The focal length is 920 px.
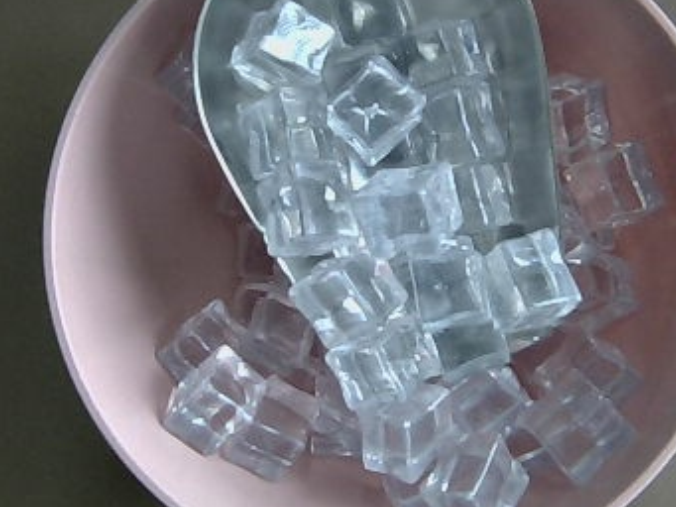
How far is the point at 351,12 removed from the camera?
0.270 metres

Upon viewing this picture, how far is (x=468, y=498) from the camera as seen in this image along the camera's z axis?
0.264m

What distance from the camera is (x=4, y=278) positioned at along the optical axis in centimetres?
36.8

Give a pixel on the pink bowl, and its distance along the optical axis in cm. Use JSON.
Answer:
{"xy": [121, 345], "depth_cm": 29.2}

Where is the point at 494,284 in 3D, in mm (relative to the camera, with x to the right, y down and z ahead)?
(44, 9, 258)

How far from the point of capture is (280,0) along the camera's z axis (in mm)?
264

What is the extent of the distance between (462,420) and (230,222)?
0.119 meters

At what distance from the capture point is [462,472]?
27.0 cm

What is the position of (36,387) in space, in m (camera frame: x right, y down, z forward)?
(-0.118, 0.052, 0.365)

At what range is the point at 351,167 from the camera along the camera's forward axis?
10.45 inches

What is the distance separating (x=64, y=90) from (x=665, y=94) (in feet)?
0.759

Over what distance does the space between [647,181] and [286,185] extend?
11.9cm

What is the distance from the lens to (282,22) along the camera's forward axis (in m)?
0.265

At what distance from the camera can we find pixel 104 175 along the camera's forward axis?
0.943 ft

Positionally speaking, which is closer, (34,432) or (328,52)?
(328,52)

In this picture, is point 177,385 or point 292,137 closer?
point 292,137

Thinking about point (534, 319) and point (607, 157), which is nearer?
point (534, 319)

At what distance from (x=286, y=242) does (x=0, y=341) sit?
0.523 ft
